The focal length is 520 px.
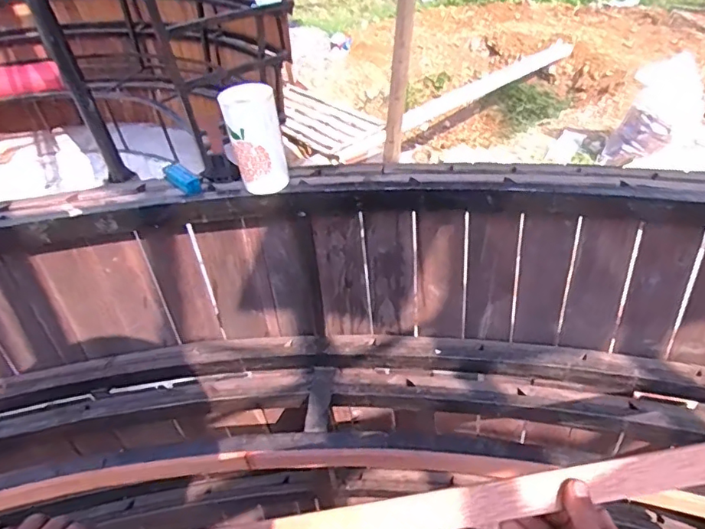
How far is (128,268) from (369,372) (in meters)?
0.421

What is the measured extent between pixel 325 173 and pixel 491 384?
1.402 ft

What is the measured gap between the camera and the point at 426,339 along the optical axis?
869 millimetres

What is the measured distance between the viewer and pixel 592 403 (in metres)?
0.767

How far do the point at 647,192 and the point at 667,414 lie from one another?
34.6 cm

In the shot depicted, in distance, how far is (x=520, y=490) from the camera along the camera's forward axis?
1.412 ft

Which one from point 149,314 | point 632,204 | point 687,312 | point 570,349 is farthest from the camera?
point 149,314

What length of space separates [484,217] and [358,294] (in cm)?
24.7

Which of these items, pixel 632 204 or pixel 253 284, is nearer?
pixel 632 204

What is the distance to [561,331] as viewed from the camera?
2.637ft

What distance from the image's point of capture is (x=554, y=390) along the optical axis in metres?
0.805

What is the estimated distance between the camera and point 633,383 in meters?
0.762

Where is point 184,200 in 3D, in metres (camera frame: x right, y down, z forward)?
(-0.237, -0.090, 0.757)

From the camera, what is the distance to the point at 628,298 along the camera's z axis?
0.744 metres

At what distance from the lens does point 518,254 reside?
767 millimetres

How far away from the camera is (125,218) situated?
2.506 feet

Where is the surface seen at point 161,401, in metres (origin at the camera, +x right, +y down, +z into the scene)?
(-0.325, 0.235, 0.919)

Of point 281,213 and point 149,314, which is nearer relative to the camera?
point 281,213

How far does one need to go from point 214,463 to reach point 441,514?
475 mm

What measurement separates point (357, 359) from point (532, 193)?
1.304 ft

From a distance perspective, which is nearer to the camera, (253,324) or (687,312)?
(687,312)

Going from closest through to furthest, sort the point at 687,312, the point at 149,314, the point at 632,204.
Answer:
the point at 632,204 → the point at 687,312 → the point at 149,314

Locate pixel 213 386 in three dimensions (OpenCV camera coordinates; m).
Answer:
(-0.233, 0.206, 0.903)
